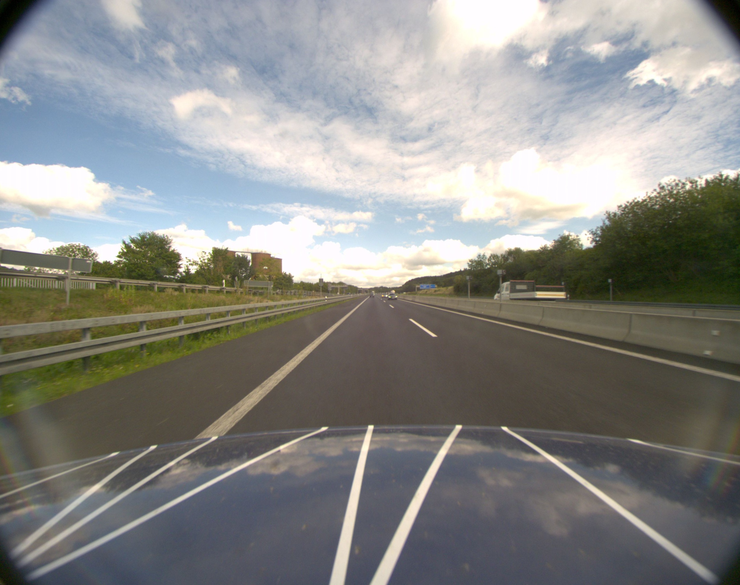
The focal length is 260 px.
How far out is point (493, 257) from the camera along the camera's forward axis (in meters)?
64.0

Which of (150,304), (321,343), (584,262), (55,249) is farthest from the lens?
(55,249)

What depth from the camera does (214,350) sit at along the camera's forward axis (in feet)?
27.7

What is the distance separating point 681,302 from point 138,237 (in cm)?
5715

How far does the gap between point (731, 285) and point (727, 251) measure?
340cm

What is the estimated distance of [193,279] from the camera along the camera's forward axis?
38.5 meters

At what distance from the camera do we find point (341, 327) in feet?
41.3

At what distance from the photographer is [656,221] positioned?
22546 millimetres

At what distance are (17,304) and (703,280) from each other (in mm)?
42520

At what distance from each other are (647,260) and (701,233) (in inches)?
139

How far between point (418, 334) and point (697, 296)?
88.7ft

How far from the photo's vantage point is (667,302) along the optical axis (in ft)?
73.9

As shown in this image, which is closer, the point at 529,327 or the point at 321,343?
the point at 321,343

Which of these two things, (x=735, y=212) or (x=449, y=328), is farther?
(x=735, y=212)

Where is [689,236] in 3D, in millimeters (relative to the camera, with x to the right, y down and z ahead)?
(26067, -4845, 21301)

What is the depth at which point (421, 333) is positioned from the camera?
1025cm

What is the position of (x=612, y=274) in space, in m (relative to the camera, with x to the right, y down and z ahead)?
(27.23, -2.34, 29.35)

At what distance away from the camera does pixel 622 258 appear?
985 inches

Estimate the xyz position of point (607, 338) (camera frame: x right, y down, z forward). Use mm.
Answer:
(6708, 1223, 7401)

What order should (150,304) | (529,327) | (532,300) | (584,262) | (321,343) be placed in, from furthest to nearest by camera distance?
(584,262), (532,300), (150,304), (529,327), (321,343)

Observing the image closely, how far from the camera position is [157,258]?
103 feet

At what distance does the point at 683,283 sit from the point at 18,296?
4319 cm

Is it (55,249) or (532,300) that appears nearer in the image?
(532,300)
